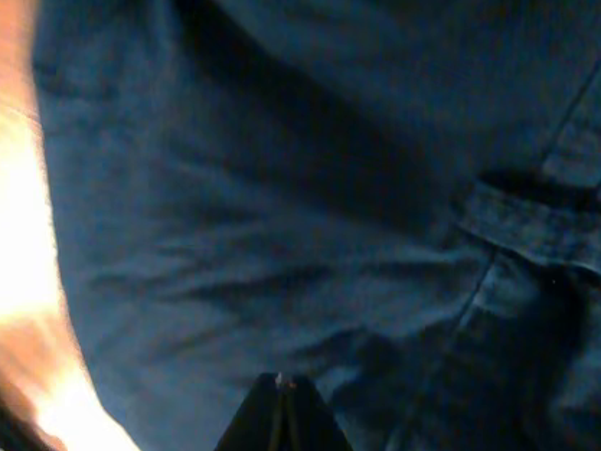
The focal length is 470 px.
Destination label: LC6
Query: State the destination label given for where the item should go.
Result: The destination label is LC6.
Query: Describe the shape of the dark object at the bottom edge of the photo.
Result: Pointed, like a triangle
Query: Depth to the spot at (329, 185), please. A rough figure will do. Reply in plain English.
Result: The depth of the spot at (329, 185) is 16 centimeters.
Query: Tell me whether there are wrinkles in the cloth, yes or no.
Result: Yes
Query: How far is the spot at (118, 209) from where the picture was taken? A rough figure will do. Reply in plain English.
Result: From the lens, the spot at (118, 209) is about 22 centimeters away.
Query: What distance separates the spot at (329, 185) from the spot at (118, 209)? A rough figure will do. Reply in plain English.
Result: The Euclidean distance from the spot at (329, 185) to the spot at (118, 209) measures 11 centimeters.
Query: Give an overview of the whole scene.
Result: A dark blue piece of fabric with seams and creases fills most of the view. A brightly lit, orange-toned surface shows along the left side, and the dark tip of what looks like the gripper pokes in at the bottom.
